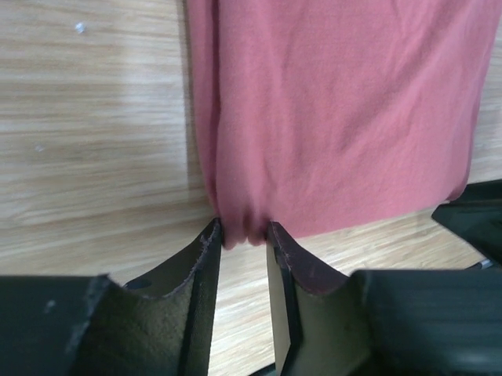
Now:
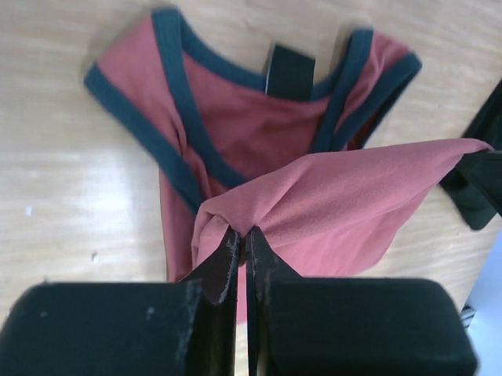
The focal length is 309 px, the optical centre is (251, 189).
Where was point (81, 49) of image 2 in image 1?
out of view
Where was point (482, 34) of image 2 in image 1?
out of view
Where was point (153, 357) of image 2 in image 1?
on the gripper
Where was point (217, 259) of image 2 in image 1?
on the gripper
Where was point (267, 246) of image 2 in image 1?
on the gripper
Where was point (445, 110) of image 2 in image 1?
out of view
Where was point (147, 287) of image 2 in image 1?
on the gripper
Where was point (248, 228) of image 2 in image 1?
on the gripper
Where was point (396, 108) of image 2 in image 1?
out of view
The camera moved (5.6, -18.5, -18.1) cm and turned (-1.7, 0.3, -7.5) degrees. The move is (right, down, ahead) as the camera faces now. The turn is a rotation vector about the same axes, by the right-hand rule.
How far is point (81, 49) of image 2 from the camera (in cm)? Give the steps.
In image 1: out of view, so can't triangulate
Depth by eye ≈ 18.8 cm
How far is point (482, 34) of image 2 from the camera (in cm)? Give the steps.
In image 1: out of view, so can't triangulate
Depth by eye ≈ 35.4 cm
